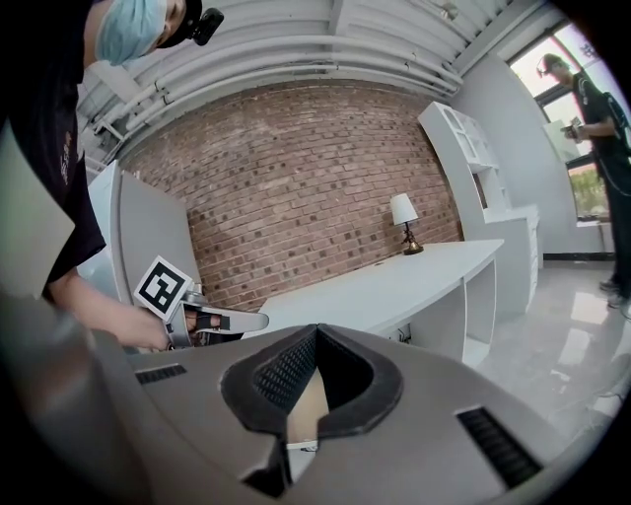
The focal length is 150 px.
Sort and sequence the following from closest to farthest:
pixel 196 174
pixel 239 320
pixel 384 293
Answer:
pixel 239 320
pixel 384 293
pixel 196 174

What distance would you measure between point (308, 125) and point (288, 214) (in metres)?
0.762

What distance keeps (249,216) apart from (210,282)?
526 millimetres

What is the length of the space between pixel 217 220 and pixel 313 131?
970 mm

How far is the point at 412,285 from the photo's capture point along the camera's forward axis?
19.37 inches

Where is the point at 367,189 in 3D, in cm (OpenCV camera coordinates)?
(36.4, -44.1, 102.9)

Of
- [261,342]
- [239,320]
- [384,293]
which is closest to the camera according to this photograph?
[261,342]

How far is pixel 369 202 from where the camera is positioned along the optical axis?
1.028 m

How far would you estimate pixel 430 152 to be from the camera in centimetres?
114.7

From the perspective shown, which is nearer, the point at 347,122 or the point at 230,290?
the point at 230,290

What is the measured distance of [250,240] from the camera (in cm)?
91.4

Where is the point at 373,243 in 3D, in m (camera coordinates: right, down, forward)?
(0.393, -0.045, 1.024)

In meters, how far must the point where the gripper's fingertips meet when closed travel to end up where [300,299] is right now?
0.675

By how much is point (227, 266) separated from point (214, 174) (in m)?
0.679

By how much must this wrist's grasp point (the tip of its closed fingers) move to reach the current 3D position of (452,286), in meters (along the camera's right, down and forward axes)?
(0.442, 0.067, 0.274)

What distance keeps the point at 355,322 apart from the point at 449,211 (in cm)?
150.0

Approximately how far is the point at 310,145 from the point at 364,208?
2.039 ft

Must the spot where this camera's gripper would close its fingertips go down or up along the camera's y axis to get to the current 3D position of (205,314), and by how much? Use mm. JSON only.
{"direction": "down", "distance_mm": 34}

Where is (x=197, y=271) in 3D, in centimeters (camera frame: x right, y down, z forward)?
(-76.5, 14.2, 79.4)

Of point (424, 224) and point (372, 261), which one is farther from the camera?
point (424, 224)

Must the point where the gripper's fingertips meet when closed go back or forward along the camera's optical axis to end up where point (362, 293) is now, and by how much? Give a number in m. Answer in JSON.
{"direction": "forward", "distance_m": 0.485}

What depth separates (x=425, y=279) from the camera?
19.40 inches

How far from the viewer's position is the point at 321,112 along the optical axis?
1002 millimetres

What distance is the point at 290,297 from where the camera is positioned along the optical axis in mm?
822

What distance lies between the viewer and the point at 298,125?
0.972 m

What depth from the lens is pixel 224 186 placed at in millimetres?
896

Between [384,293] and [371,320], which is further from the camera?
[384,293]
